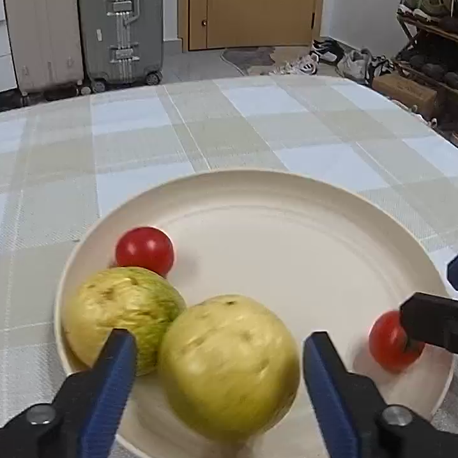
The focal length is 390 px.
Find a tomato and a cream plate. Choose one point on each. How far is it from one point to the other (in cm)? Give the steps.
Tomato: pixel (144, 250), depth ≈ 22.5 cm
Cream plate: pixel (292, 219), depth ≈ 29.2 cm
Gap in the image plane ≈ 10.1 cm
Depth gap = 29.2 - 22.5 = 6.7 cm
Total distance = sqrt(gap in the image plane^2 + depth gap^2) = sqrt(10.1^2 + 6.7^2) = 12.1 cm
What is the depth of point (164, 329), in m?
0.17
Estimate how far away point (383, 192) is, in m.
0.34
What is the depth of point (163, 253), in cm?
22.9
